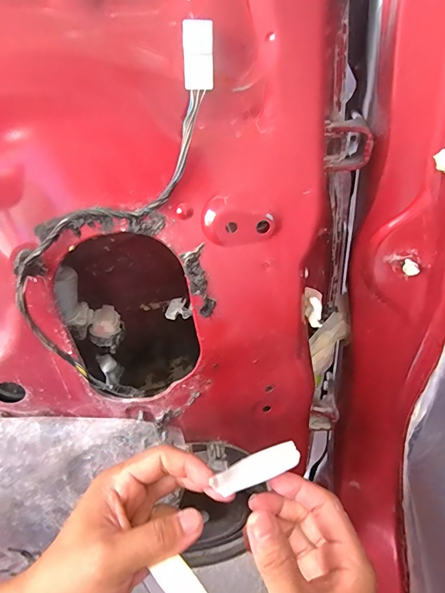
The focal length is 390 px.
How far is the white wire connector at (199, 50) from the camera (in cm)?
22.9
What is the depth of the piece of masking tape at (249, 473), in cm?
28.3
